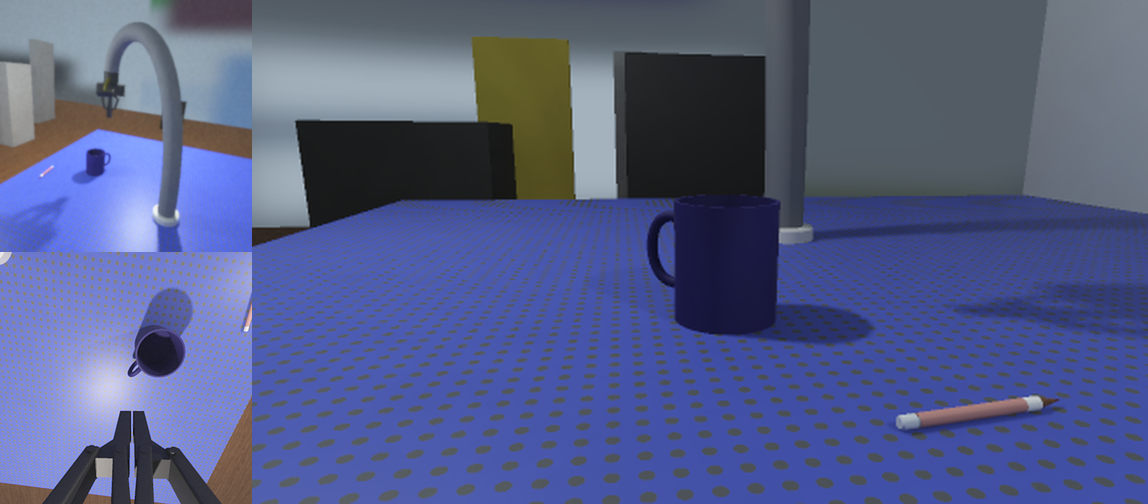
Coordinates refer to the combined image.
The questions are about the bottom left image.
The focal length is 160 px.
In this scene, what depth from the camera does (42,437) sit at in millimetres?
491

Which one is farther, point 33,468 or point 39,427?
point 33,468

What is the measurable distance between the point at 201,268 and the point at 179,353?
0.581 feet

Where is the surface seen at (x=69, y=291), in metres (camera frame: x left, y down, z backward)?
(0.122, -0.185, -0.332)

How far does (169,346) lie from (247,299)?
0.594 feet

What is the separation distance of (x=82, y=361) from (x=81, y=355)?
0.049 feet

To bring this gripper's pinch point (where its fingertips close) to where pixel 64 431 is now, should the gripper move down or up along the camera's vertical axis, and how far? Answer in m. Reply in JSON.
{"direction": "down", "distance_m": 0.133}

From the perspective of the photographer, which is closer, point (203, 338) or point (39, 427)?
point (203, 338)

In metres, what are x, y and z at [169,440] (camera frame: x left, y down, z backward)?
(-0.132, 0.193, -0.478)

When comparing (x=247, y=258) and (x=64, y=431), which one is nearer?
(x=247, y=258)

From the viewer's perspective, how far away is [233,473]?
1.40 m

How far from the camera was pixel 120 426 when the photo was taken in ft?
0.33

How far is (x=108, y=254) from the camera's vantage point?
11.99 inches

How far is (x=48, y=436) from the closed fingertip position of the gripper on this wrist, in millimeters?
466

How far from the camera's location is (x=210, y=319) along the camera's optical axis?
1.125 ft

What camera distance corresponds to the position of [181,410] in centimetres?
43.5

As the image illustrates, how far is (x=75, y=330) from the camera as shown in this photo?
362mm

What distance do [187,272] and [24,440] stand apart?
63.6cm

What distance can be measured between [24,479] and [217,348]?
0.77m

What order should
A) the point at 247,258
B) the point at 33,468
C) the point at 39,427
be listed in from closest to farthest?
the point at 247,258, the point at 39,427, the point at 33,468

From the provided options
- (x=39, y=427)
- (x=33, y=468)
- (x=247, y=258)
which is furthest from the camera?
(x=33, y=468)

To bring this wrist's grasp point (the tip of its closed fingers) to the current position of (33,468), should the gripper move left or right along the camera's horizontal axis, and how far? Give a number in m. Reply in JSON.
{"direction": "left", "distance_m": 0.329}

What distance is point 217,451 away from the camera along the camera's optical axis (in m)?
0.49

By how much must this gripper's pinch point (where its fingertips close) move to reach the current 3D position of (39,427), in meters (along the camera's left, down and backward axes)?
(0.270, 0.121, -0.355)

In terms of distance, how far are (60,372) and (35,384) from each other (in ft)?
0.27

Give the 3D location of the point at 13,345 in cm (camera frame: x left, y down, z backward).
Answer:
(27.6, -7.9, -38.1)

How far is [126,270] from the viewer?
1.029 ft
